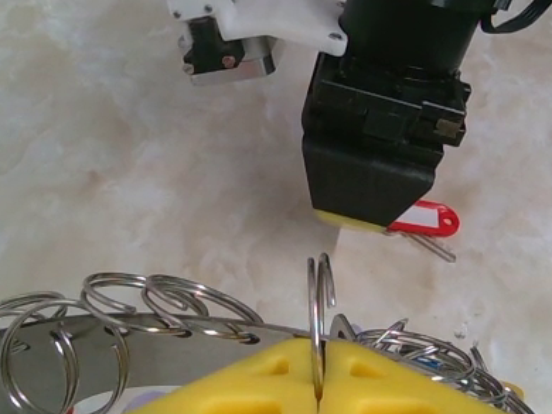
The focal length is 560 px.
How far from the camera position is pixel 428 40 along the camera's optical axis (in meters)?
0.21

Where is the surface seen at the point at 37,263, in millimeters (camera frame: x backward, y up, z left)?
(-293, -28, 121)

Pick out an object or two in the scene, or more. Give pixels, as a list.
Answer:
- keyring [163, 329]

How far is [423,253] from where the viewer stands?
11.83 inches

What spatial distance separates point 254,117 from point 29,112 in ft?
0.47

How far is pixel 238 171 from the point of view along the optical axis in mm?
333

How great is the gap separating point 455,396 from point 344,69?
0.534 feet

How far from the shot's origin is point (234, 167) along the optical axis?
0.34 metres

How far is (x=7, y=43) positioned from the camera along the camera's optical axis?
1.316 ft

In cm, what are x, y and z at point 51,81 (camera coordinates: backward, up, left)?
(-37.8, 8.5, 15.0)

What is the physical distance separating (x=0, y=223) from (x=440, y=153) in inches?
9.11

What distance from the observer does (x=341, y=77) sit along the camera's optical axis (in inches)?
8.37

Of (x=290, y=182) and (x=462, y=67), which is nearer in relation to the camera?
(x=290, y=182)

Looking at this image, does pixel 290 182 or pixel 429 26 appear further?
pixel 290 182

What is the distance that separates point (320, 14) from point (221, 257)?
136mm

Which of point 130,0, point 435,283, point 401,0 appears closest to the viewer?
point 401,0

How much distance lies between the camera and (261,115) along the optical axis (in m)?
0.36

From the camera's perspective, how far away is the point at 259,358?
3.38 inches
